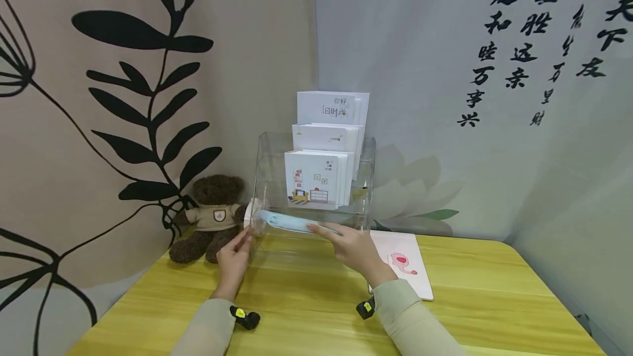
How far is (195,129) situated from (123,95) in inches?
6.44

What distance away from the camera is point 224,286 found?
49.1cm

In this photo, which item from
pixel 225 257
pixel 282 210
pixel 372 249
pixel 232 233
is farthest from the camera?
pixel 282 210

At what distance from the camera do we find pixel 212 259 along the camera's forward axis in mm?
584

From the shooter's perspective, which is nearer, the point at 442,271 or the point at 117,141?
the point at 117,141

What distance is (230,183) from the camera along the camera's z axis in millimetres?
700

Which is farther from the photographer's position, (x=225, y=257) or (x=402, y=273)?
(x=402, y=273)

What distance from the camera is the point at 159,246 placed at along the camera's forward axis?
2.017ft

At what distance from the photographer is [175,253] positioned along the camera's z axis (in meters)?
0.59

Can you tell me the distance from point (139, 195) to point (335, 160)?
0.47 meters

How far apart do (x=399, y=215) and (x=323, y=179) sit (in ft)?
1.06

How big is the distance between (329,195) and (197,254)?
38.2 cm

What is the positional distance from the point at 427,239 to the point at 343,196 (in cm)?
30.8

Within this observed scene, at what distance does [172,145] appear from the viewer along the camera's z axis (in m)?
0.61

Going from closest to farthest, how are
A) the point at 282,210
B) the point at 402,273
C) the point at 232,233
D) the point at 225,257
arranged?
the point at 225,257 < the point at 402,273 < the point at 232,233 < the point at 282,210

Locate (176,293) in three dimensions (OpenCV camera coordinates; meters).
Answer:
(-0.325, 0.288, 0.533)

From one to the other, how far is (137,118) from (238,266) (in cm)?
43.3

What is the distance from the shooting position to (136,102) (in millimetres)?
520

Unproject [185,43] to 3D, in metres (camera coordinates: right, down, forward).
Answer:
(-0.305, -0.336, 0.532)

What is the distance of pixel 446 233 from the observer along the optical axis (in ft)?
2.51

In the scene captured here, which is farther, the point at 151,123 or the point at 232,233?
the point at 232,233

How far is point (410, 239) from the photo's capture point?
698 millimetres

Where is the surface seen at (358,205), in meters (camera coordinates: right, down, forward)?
(0.120, 0.095, 0.749)
